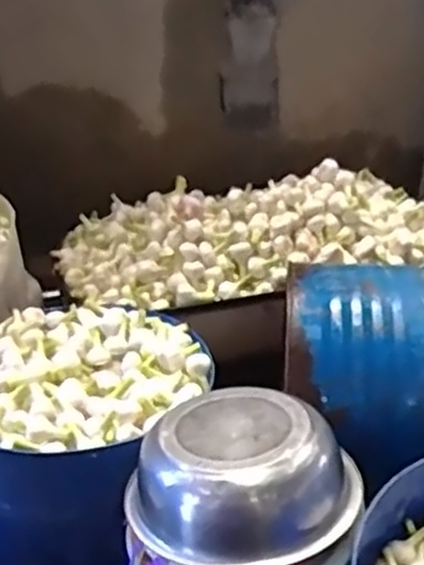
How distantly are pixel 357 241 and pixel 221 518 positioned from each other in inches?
49.17

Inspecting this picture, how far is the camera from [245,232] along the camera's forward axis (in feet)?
7.226

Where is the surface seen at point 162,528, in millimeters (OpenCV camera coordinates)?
(-85, 418, 1218)

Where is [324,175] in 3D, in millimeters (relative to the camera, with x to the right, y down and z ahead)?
(354, -335, 2383)

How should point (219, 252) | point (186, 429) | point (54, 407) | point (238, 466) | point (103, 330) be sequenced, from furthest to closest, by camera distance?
1. point (219, 252)
2. point (103, 330)
3. point (54, 407)
4. point (186, 429)
5. point (238, 466)

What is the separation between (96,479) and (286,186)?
129.4cm

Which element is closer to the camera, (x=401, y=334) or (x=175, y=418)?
(x=175, y=418)

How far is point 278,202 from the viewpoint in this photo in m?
2.281

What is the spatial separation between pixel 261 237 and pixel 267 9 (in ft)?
3.396

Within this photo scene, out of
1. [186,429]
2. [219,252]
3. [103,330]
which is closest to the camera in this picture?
[186,429]

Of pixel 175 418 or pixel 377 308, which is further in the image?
pixel 377 308

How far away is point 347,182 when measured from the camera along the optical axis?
2413mm

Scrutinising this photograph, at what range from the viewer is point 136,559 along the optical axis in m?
1.176

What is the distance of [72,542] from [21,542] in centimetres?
12.0

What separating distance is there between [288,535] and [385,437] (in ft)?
1.314

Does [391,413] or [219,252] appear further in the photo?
[219,252]

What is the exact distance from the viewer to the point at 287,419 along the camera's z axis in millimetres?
1184

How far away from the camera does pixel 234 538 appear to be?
114.2 cm

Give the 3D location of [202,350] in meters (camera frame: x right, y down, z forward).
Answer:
(-0.023, 0.153, 1.641)

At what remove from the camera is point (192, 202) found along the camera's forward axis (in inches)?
93.08

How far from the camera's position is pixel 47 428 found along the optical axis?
139.6cm

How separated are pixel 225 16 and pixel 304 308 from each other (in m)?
1.442

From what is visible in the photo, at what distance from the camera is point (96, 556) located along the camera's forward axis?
1449 mm
